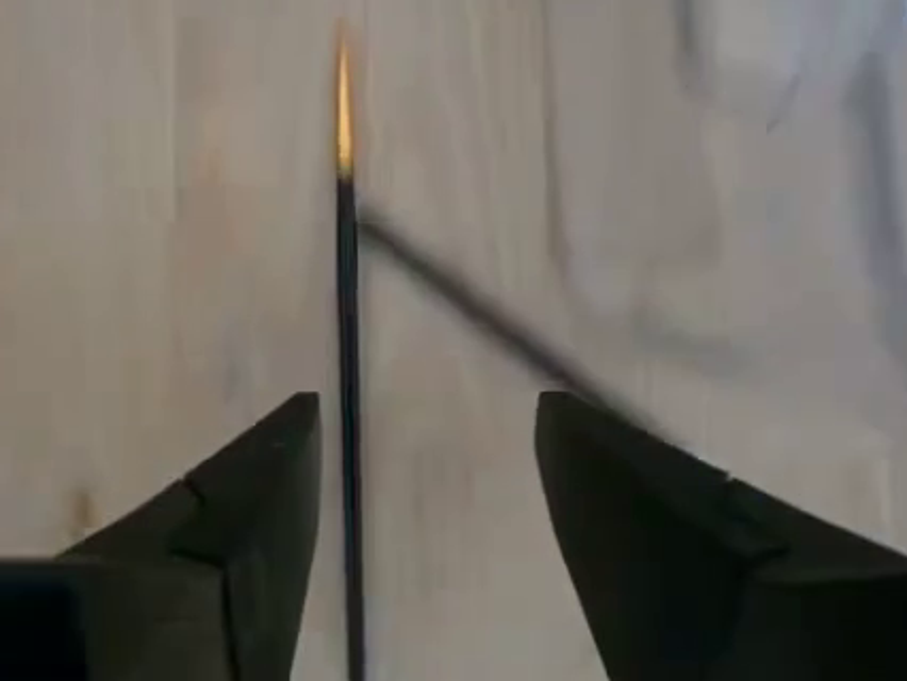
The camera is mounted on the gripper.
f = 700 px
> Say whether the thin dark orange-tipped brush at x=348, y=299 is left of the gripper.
Yes.
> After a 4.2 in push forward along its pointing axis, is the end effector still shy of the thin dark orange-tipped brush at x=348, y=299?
No.
